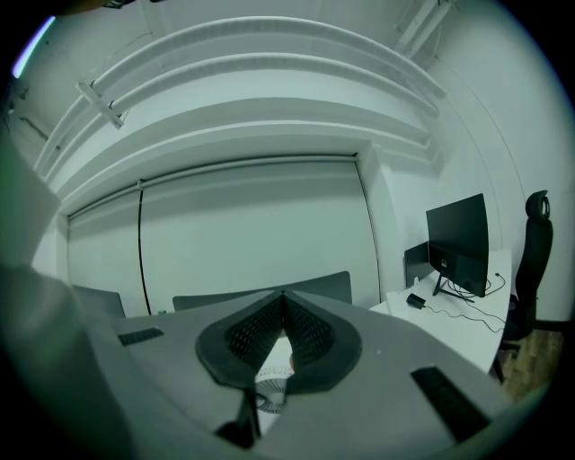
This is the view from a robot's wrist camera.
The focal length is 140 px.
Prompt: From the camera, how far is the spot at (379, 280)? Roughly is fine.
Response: 0.85 metres.

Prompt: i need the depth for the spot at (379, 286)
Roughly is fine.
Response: 0.84 metres.

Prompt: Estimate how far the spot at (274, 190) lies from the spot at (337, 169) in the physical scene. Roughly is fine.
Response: 0.51 metres.

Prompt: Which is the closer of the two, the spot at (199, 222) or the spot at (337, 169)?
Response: The spot at (199, 222).

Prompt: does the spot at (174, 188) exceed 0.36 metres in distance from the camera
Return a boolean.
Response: True

